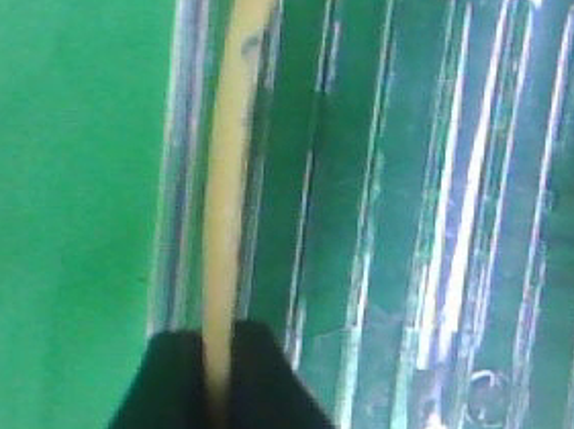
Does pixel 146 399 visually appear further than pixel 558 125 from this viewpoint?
No

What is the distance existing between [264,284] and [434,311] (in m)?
0.033

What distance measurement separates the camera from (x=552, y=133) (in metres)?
0.193

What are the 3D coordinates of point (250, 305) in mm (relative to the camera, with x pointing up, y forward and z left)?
(-17, 193, 7)

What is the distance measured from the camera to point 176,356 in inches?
4.29

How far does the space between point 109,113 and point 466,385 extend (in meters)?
0.086

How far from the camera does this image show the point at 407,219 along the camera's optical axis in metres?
0.194

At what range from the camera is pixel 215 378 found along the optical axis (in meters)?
0.105

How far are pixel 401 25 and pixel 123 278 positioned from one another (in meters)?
0.069

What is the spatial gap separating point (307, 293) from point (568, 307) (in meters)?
0.050

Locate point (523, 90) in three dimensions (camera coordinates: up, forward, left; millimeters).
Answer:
(23, 190, -43)

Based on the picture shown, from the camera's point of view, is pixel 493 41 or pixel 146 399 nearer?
pixel 146 399

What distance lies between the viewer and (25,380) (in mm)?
191

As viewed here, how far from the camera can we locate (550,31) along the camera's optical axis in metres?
0.188

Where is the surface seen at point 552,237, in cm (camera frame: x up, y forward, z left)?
(-0.4, 19.8, -4.9)

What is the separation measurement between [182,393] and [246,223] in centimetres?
9.0

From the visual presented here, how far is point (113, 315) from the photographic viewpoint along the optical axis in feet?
0.625

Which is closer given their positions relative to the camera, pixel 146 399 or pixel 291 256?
pixel 146 399

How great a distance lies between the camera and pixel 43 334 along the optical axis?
189 millimetres

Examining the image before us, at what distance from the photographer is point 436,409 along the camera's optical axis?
0.204 meters

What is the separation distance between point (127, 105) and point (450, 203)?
2.47 inches
